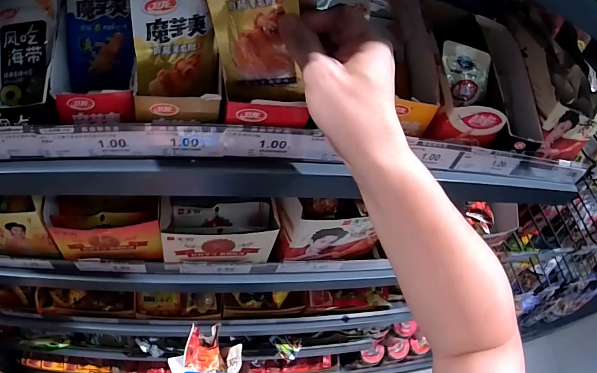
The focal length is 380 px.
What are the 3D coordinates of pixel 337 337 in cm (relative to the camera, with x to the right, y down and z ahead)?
(12.9, 43.8, 104.9)

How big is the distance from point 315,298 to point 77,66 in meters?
0.62

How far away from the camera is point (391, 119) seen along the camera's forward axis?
0.26m

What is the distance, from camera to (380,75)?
250 millimetres

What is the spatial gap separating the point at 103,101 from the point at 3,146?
0.11 m

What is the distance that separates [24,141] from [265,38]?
22.7 centimetres

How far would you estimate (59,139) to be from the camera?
277mm

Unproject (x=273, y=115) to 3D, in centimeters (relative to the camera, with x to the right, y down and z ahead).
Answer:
(-2.0, -6.0, 31.6)

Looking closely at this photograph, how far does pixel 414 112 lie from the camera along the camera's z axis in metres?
0.37

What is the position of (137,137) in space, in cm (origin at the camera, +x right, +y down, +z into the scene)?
(-13.6, -4.3, 30.1)

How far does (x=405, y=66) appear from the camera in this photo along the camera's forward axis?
418mm

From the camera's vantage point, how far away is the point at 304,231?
0.49m

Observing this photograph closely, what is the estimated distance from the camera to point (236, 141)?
1.064ft

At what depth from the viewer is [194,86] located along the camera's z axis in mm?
321

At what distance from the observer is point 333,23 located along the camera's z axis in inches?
10.41

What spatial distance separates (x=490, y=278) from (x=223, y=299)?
57.1 cm
